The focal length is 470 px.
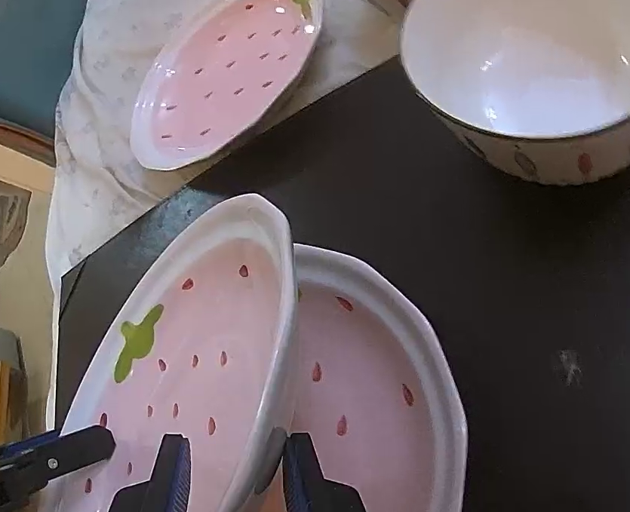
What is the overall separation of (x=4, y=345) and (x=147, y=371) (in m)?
1.676

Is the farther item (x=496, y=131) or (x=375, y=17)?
(x=375, y=17)

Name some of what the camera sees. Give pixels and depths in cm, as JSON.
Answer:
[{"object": "mat", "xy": [591, 357], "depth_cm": 15.1}]

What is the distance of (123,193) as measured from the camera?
1.245 feet

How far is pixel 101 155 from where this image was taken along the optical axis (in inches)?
16.79

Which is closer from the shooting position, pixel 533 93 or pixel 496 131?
pixel 496 131

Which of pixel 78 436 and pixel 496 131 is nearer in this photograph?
pixel 496 131

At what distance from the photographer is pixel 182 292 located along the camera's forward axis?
202 mm

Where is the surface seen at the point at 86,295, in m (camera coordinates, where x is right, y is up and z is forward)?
(-0.195, -0.031, 0.367)

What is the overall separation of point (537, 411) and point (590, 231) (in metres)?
0.074

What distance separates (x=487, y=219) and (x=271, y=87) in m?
0.191

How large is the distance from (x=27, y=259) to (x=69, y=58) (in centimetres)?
147.8

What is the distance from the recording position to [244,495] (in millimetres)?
100

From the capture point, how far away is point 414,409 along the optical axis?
0.160 metres

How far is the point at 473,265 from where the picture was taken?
19.2 centimetres

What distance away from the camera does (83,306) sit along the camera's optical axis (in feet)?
1.193

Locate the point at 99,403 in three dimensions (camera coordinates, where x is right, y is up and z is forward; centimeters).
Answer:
(-11.1, -7.5, 21.4)

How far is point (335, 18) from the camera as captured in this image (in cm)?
30.3
